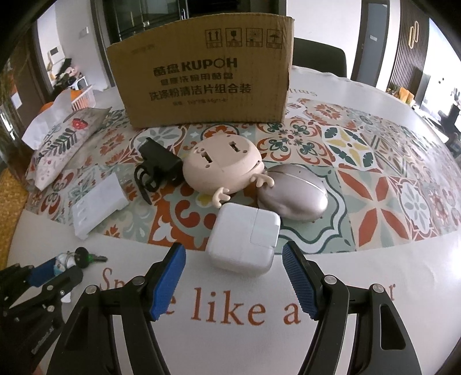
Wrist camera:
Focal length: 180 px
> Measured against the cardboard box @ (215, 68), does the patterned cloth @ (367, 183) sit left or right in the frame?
right
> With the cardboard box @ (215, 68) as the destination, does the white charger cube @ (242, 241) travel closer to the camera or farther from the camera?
farther
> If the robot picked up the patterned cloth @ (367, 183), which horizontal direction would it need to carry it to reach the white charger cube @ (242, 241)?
left
